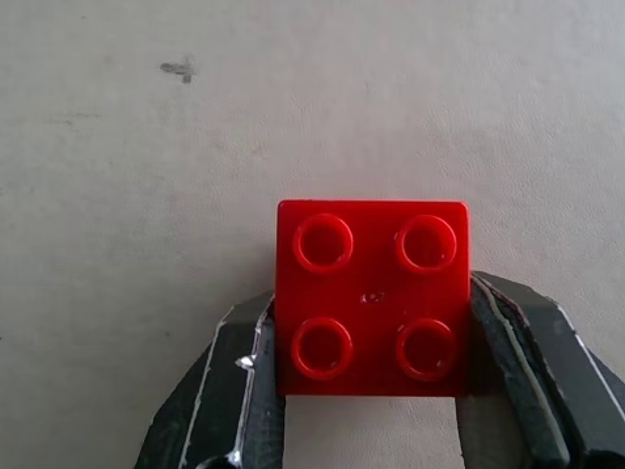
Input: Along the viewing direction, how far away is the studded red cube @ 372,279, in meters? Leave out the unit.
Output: 0.083
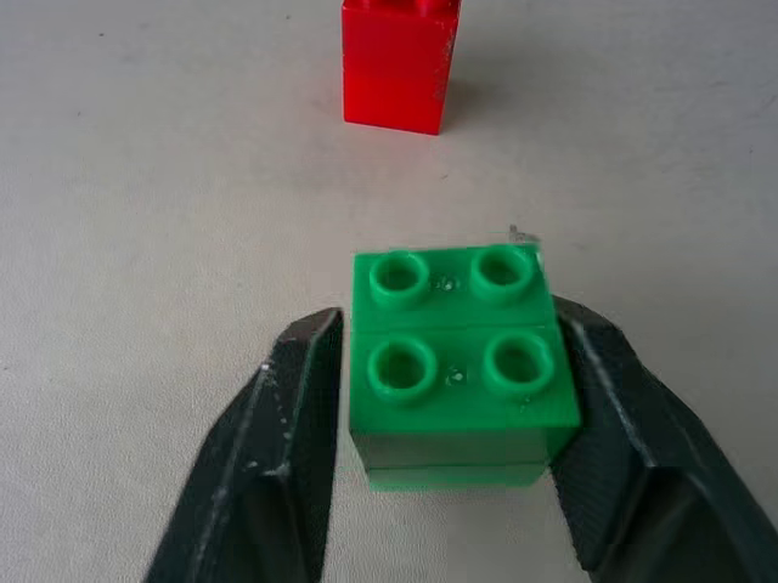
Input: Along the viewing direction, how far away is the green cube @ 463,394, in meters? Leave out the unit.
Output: 0.072
